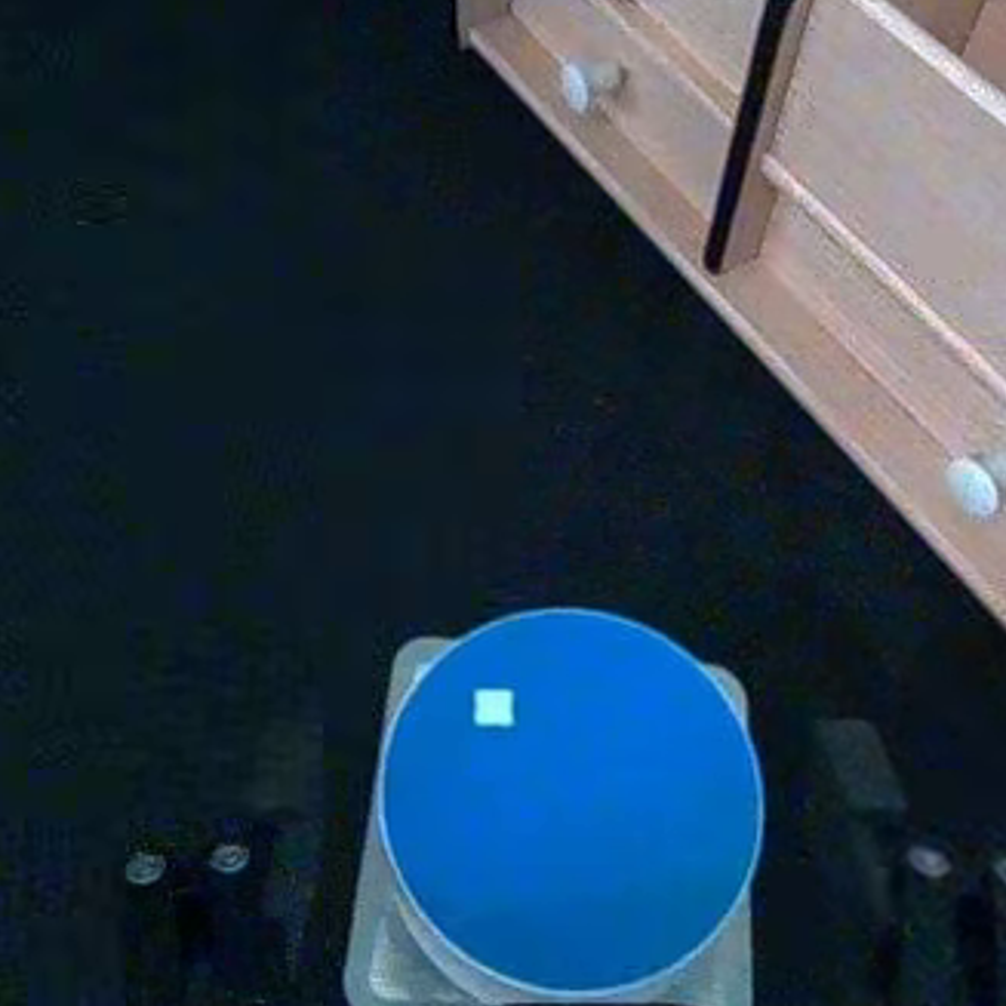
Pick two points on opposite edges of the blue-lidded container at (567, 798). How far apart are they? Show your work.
Actual size ≈ 5.4 cm
Edge pixels: (370, 822), (764, 822)
Size in the image = 764 − 370 = 394 px
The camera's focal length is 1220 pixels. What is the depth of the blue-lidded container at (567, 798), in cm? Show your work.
Distance from the camera = focal length × actual size ÷ size in the image = 1220 × 5.4 ÷ 394 = 16.7 cm
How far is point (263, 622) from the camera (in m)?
0.239
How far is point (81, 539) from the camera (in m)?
0.248
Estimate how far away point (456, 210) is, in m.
0.307
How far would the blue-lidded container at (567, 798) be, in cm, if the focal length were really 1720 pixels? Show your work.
Distance from the camera = focal length × actual size ÷ size in the image = 1720 × 5.4 ÷ 394 = 23.6 cm
